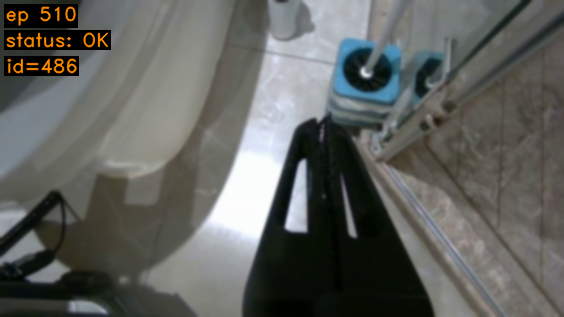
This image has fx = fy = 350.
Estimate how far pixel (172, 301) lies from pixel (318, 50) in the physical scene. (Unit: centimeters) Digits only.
55.6
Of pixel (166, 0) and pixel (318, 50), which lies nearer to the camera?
pixel (166, 0)
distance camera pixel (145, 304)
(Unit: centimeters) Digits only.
61.6
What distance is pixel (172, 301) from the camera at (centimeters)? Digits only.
61.7
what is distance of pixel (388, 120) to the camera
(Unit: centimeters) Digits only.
55.9
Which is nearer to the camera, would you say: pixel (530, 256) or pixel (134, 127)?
pixel (134, 127)
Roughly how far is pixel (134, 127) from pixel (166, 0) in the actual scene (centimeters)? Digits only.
20.4
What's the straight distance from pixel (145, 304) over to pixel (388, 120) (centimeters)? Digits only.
52.3
